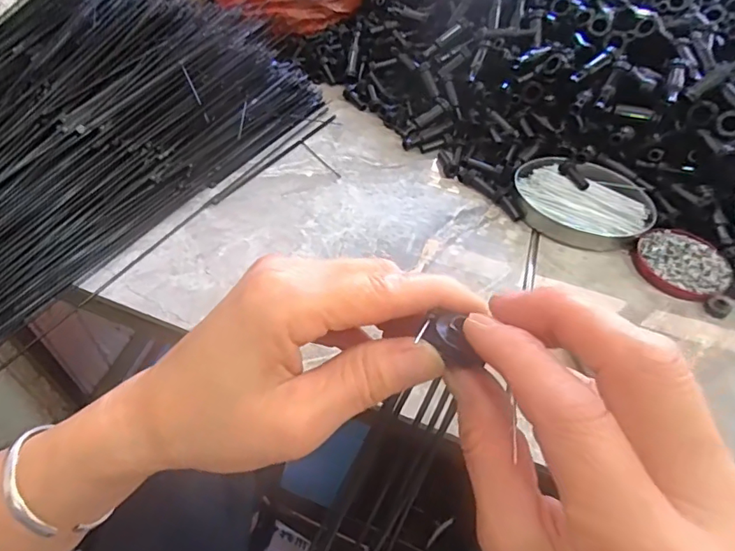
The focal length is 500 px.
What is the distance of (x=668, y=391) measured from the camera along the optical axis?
14.7 cm

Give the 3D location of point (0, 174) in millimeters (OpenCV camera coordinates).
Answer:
(-373, -103, 449)

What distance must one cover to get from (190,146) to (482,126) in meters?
0.34

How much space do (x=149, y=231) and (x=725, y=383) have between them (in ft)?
1.78

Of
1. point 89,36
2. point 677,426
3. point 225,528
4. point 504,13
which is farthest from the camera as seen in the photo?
point 504,13

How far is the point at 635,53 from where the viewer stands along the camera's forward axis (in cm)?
61.5

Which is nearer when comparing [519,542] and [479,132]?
[519,542]

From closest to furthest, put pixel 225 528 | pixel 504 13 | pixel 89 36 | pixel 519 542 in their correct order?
pixel 519 542 < pixel 225 528 < pixel 89 36 < pixel 504 13

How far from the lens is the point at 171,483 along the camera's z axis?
483mm

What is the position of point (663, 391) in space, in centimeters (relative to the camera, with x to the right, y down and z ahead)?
(7.6, 3.0, 14.7)

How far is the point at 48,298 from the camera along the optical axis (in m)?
0.43

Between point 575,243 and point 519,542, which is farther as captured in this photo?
point 575,243

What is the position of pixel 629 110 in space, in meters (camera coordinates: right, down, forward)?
(0.270, -0.177, 0.571)

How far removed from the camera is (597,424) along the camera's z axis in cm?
14.6

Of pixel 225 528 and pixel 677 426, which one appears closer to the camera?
pixel 677 426

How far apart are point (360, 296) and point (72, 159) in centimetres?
44.0

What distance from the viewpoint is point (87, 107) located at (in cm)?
49.7

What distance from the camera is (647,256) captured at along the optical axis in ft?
1.78

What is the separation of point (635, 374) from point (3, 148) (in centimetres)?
56.9

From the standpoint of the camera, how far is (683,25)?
62.0 centimetres

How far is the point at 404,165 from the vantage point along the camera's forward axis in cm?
59.9

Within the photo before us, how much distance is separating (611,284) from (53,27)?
0.69 meters

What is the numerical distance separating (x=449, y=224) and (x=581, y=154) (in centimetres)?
16.6
